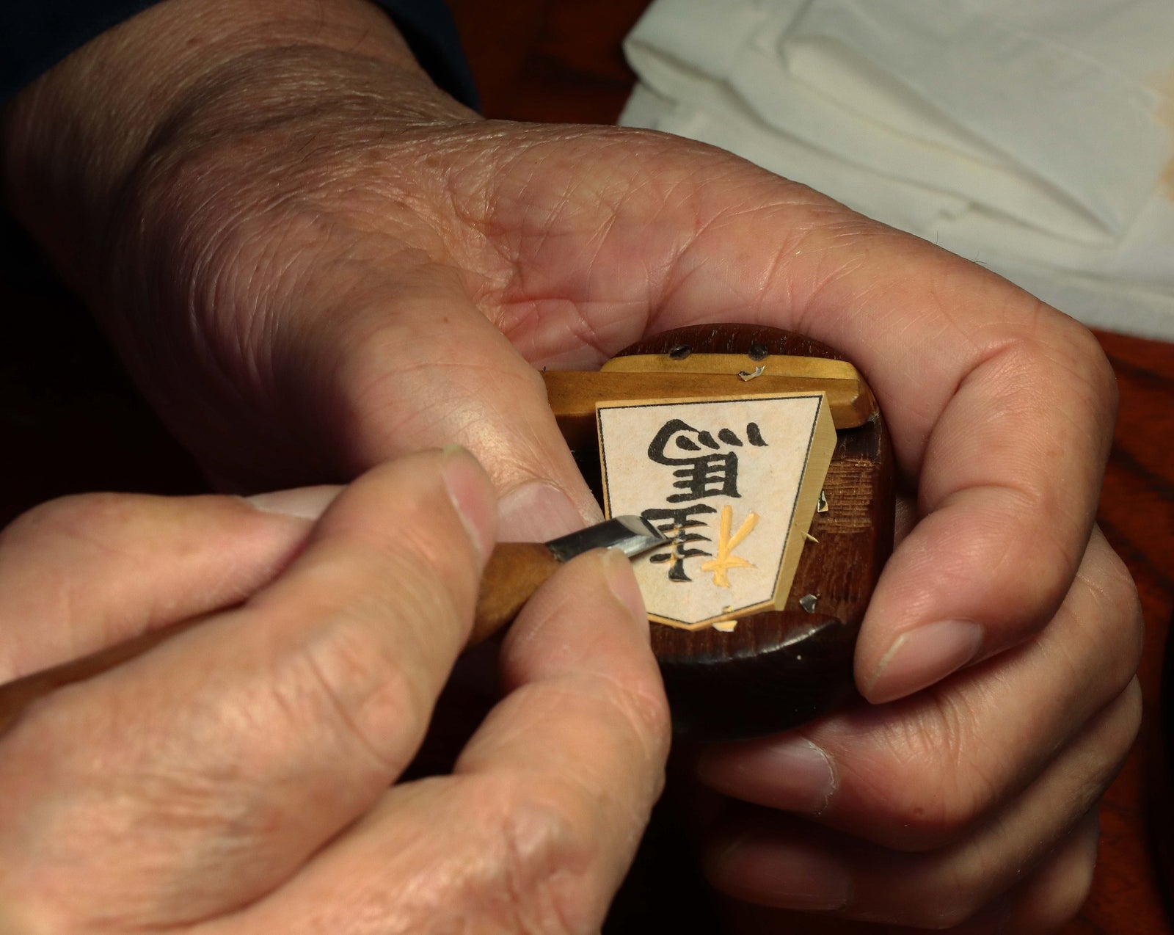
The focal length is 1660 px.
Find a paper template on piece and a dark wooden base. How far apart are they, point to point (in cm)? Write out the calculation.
Paper template on piece: at (716, 496), depth ≈ 22.0 cm
Dark wooden base: at (830, 572), depth ≈ 21.5 cm
Difference in the image plane ≈ 1.7 cm
Depth difference = 22.0 - 21.5 = 0.5 cm
Straight-line distance = sqrt(difference in the image plane^2 + depth difference^2) = sqrt(1.7^2 + 0.5^2) = 1.8 cm
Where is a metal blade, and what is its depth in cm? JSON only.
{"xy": [608, 538], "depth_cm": 20.5}
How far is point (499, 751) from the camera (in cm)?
17.7
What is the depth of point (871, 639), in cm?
20.9
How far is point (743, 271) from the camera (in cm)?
26.4
